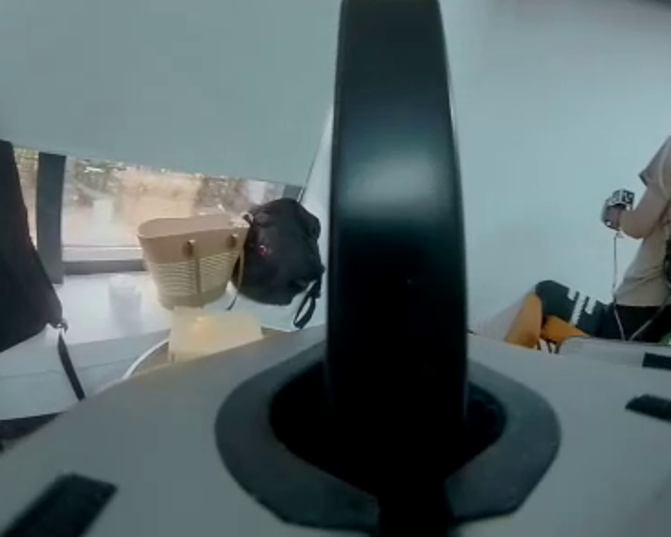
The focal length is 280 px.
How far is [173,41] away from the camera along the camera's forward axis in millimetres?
569

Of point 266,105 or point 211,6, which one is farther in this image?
point 266,105

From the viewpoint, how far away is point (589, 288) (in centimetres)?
145.3

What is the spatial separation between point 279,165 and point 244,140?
0.20 m

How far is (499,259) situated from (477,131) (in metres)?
0.95

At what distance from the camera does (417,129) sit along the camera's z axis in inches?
2.37

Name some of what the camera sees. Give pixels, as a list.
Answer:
- person (670,200)

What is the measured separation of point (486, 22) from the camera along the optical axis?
4.197 feet

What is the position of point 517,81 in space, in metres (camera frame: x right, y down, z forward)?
(1.295, -1.272, 1.402)

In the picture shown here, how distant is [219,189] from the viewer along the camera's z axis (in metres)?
1.28

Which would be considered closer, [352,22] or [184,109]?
[352,22]

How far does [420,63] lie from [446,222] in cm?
4.4

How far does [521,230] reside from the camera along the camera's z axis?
1.64 meters

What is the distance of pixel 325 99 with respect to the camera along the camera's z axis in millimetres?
1052

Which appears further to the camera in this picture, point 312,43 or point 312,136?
point 312,136

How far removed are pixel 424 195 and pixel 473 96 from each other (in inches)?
86.47

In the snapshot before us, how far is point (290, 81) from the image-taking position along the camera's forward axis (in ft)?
2.92

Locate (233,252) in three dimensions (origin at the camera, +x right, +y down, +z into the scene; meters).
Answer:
(-0.347, -0.047, 0.954)
